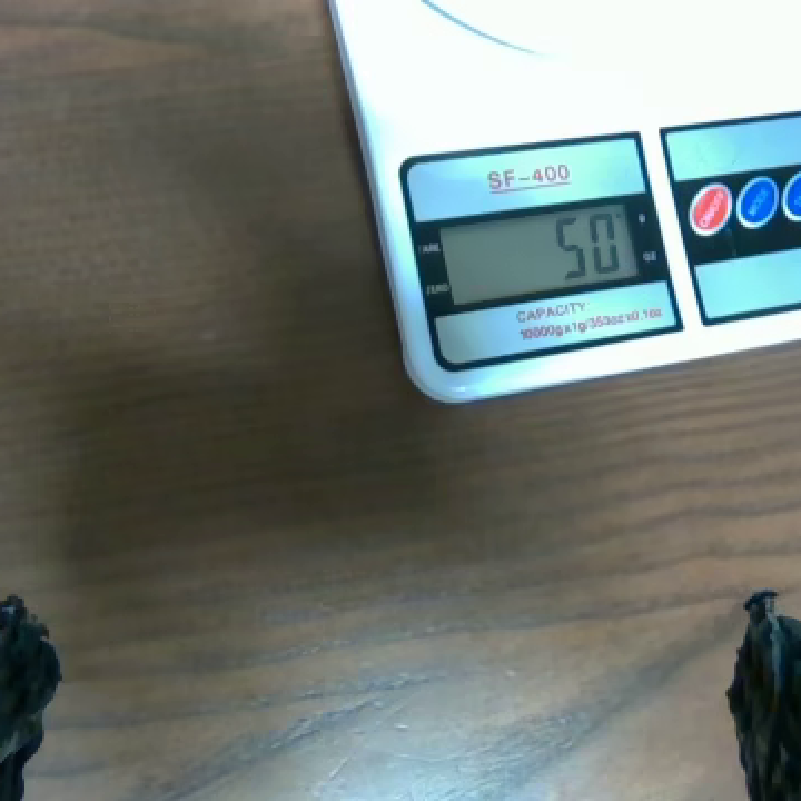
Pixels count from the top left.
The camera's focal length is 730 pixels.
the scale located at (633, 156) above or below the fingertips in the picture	Above.
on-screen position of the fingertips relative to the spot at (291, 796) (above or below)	Above.
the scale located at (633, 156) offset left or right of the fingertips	Right: 0.06 m.
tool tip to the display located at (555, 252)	0.12 m.
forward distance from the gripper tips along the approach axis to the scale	0.13 m.
